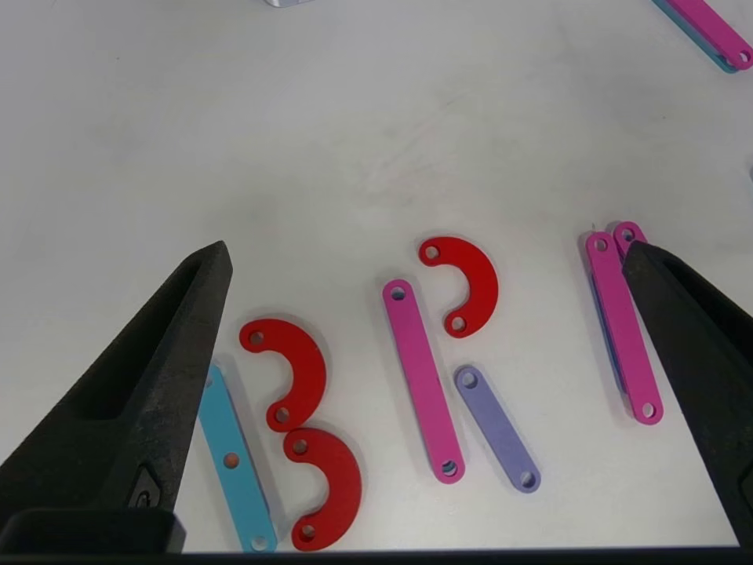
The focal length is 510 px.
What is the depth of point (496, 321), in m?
0.338
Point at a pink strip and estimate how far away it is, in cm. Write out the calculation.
Location: (398, 295)
Opposite edges: (393, 280), (452, 482)
Size in pixels = √((452 − 393)² + (482 − 280)²) = 210 px
True size ≈ 13.2 cm
Distance from the camera = focal length × true size ÷ size in pixels = 510 × 13.2 ÷ 210 = 32.1 cm
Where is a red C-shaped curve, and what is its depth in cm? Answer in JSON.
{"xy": [269, 334], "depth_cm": 32.0}
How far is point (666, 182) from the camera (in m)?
0.366
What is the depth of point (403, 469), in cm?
31.8
